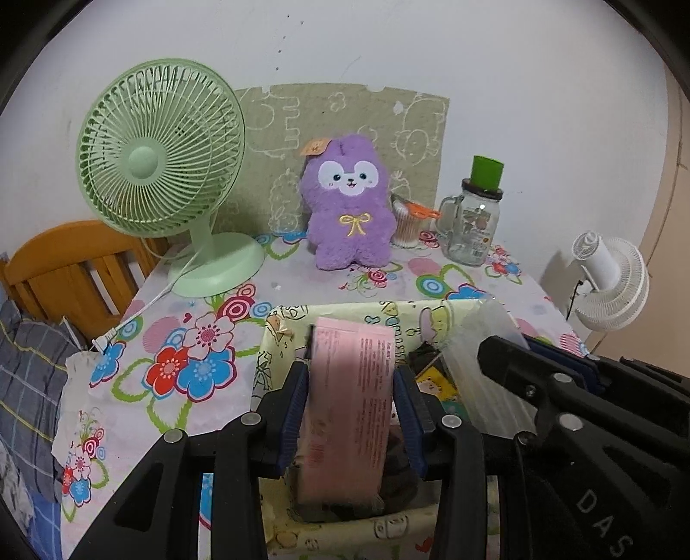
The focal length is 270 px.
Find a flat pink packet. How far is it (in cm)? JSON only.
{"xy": [352, 405], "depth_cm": 11.3}
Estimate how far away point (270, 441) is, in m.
0.07
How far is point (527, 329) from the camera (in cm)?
31.4
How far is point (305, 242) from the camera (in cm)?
46.7
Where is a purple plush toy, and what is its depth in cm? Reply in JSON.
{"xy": [347, 203], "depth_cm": 36.1}
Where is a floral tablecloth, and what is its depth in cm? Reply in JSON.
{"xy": [190, 358], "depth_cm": 26.4}
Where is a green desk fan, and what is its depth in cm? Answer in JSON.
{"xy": [164, 172], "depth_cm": 19.6}
